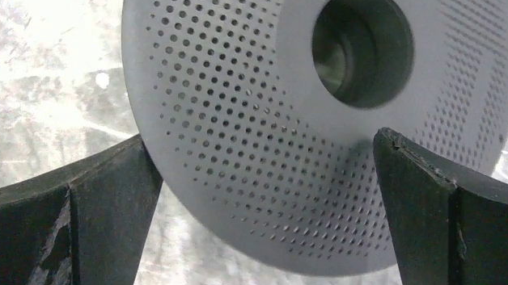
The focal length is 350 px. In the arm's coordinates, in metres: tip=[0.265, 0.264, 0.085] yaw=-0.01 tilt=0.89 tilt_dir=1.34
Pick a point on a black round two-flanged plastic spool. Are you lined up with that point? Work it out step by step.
Black round two-flanged plastic spool: pixel (383, 33)
Spot straight below the gripper: (271, 135)
Gap right in the picture ≈ 0.054 m
Gap up in the picture ≈ 0.047 m
Picture right, in the arm's axes = (cos(yaw), sin(yaw)) = (cos(-0.01), sin(-0.01)) = (1.000, -0.010)
Picture up, in the arm's axes = (-sin(yaw), cos(yaw)) = (0.010, 1.000)
Move = gap right · picture right + gap up · picture up = 0.054 · (1.000, -0.010) + 0.047 · (0.010, 1.000) = (0.054, 0.046) m
Target = tip + move = (0.265, 0.264) + (0.054, 0.046) = (0.319, 0.310) m
Length of the move = √(0.054² + 0.046²) = 0.071 m
Lined up (within 0.02 m)? 0.071 ≥ 0.02, so no
